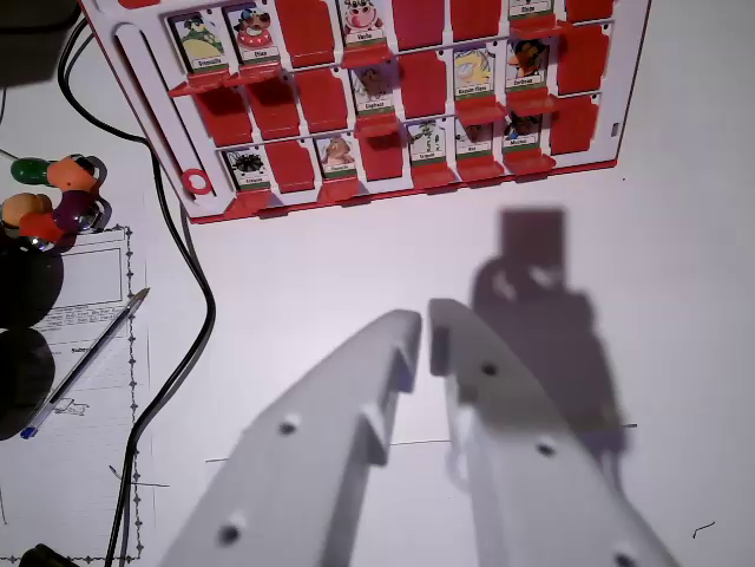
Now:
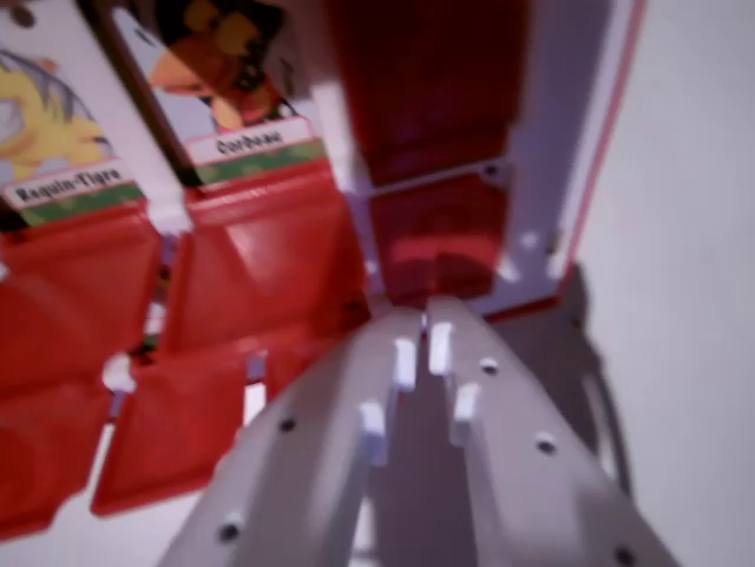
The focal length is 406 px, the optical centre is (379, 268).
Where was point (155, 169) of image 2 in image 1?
[500, 85]
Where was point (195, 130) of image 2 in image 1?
[510, 77]
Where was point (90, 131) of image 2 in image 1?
[486, 74]
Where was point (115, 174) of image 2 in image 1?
[484, 88]
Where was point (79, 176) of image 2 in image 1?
[476, 87]
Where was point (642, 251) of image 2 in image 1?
[657, 154]
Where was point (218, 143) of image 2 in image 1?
[514, 81]
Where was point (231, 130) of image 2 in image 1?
[520, 77]
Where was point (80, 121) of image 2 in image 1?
[486, 71]
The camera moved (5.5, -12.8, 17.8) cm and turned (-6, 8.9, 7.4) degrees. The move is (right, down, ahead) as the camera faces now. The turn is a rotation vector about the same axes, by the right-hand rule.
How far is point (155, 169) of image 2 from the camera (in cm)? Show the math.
Match in image 1: (500, 85)
Lens distortion: small
Without the rotation = (500, 85) rotated by (6, -8.9, -7.4) degrees = (411, 27)
Shift in x = 411 − 155 = 256 px
Pixels from centre = 411 − 379 = 32 px
Depth = (focal length × move right − pixels from centre × move ahead) ÷ shift = (406 × 5.5 − 32 × 17.8) ÷ 256 = (2233 − 569.6) ÷ 256 = 1663.4 ÷ 256 = 6.5 cm
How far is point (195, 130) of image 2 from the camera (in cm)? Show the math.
Match in image 1: (510, 77)
Lens distortion: small
Without the rotation = (510, 77) rotated by (6, -8.9, -7.4) degrees = (420, 18)
Shift in x = 420 − 195 = 225 px
Pixels from centre = 420 − 379 = 41 px
Depth = (focal length × move right − pixels from centre × move ahead) ÷ shift = (406 × 5.5 − 41 × 17.8) ÷ 225 = (2233 − 729.8) ÷ 225 = 1503.2 ÷ 225 = 6.7 cm
